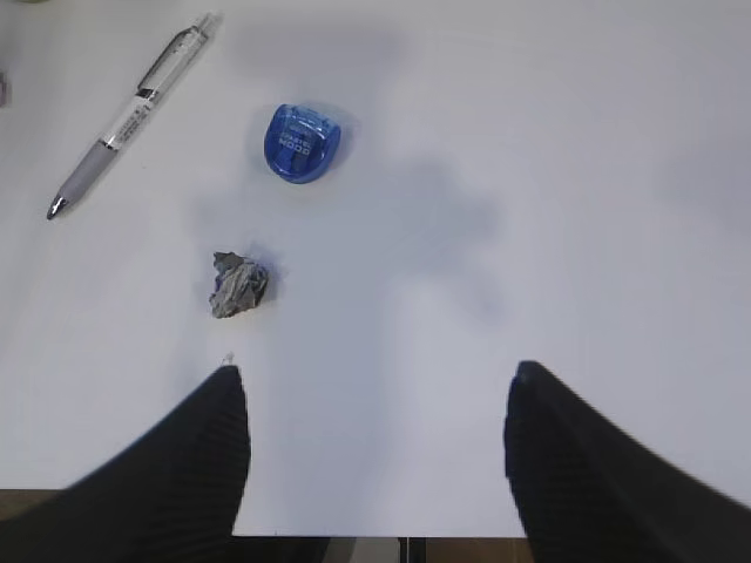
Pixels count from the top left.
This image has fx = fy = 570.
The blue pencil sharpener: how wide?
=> about 1.5 in
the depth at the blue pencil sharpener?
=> about 12.1 in
